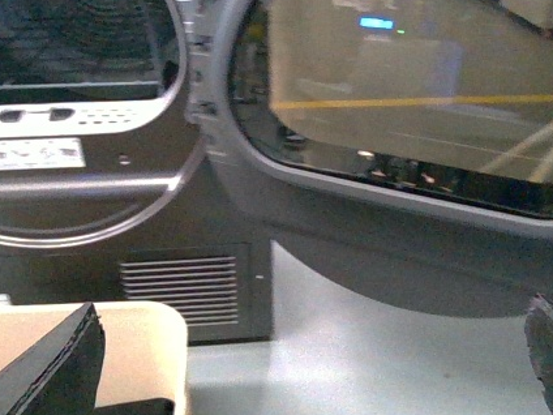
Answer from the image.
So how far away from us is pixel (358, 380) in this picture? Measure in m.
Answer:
0.761 m.
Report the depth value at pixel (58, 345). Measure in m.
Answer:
0.084 m.
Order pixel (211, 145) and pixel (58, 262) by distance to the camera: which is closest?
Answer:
Pixel (211, 145).
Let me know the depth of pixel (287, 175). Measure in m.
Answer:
0.515 m.
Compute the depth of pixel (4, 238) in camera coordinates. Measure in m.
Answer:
0.684 m.
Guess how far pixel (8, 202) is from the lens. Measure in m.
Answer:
0.663 m.
